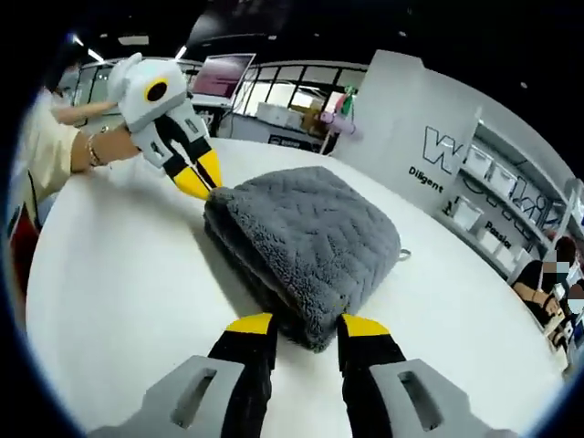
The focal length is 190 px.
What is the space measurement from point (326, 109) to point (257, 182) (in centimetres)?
398.4

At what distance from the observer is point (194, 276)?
0.468ft

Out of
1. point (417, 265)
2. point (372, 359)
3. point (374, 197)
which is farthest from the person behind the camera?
point (374, 197)

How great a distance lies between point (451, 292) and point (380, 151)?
2.554 m

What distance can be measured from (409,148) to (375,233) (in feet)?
8.642

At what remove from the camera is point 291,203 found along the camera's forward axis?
183 mm

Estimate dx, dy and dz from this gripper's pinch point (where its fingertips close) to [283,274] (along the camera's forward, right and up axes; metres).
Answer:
(0.002, -0.025, 0.024)

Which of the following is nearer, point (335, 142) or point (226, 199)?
point (226, 199)

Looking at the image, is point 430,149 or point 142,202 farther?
point 430,149

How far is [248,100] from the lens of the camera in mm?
4656

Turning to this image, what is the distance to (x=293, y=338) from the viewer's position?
13.1 cm

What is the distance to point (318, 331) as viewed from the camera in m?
0.109

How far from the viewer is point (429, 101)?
1.773 meters

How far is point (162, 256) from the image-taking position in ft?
0.467

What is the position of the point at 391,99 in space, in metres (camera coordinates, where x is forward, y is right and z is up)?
(2.053, 1.241, 1.784)

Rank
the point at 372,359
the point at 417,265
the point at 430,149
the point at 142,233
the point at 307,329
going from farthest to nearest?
the point at 430,149 → the point at 417,265 → the point at 142,233 → the point at 307,329 → the point at 372,359

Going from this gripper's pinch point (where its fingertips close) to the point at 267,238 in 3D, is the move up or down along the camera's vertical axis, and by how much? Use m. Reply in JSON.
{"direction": "up", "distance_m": 0.047}

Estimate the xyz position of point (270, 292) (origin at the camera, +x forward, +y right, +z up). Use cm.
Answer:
(14.8, -2.6, -5.2)

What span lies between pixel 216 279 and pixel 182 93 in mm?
202

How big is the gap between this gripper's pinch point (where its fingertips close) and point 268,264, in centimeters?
4.7

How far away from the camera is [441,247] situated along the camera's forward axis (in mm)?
464

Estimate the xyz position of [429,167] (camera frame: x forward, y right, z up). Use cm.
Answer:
(206.0, 166.2, 79.3)

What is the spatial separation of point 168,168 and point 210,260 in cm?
10.4

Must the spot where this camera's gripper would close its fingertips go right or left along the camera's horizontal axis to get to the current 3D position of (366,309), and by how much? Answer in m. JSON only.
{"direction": "right", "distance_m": 0.054}

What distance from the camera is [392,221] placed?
477 mm

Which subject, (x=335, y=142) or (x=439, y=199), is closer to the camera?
(x=439, y=199)

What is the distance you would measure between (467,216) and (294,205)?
7.238ft
